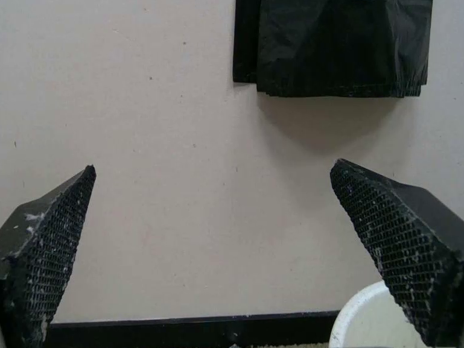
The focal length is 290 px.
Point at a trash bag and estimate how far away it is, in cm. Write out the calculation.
Location: (333, 21)
Opposite edges: (236, 10), (430, 12)
Size in the image = √((430 - 236)² + (12 - 10)²) = 194 px
Real size ≈ 29.1 cm
Distance from the camera = focal length × real size / size in the image = 290 × 29.1 / 194 = 43.5 cm
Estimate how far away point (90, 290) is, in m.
0.603
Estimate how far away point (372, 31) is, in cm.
39.1
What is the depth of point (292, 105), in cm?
51.2
